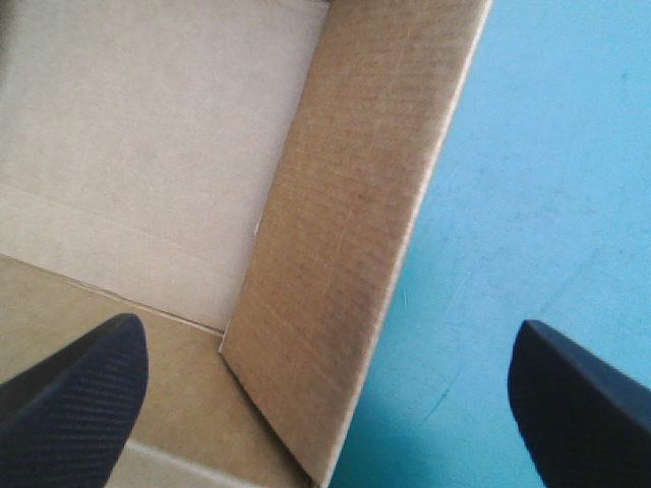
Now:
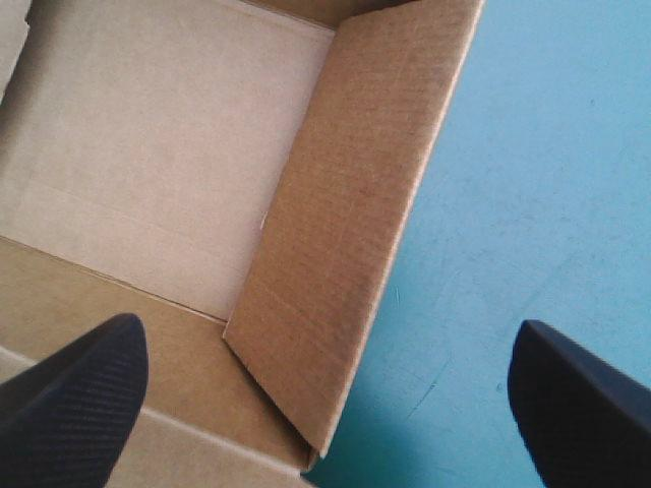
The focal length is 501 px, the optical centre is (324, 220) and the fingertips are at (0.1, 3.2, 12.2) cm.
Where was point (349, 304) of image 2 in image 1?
[349, 325]
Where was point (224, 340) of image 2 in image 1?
[220, 354]
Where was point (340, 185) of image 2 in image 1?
[337, 188]
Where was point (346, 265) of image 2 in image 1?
[345, 280]
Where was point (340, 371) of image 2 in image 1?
[340, 399]
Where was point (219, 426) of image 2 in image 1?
[210, 456]
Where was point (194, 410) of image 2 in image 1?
[184, 439]
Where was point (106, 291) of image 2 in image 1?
[91, 303]
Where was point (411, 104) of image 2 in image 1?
[416, 92]
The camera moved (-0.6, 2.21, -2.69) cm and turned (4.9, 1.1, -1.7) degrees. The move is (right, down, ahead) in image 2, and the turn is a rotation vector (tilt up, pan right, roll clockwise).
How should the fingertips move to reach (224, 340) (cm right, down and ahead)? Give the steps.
In image 1: (220, 354)
Lens distortion: small
Corrected for the turn = (220, 354) rotated by (-4.9, -1.1, 1.7) degrees = (202, 398)
Shift in y = 398 - 340 = 58 px
Pixels from centre = 398 - 220 = 178 px
Depth = (focal length · move down - pixels from centre · move ahead) / shift = (501 · 2.21 - 178 · (-2.69)) / 58 = (1107.21 - (-478.82)) / 58 = 1586.03 / 58 = 27.3 cm
Right of the camera = (x - centre x) · depth / focal length = (224 - 324) · 27.3 / 501 = -5.4 cm
Down from the camera = (y - centre y) · depth / focal length = (340 - 220) · 27.3 / 501 = 6.5 cm
Offset = (right, down, depth) - fingertips = (-5.4, 6.5, 27.3) - (0.1, 3.2, 12.2) = (-5.5, 3.3, 15.1) cm
Would the fingertips close on that exact spot? no
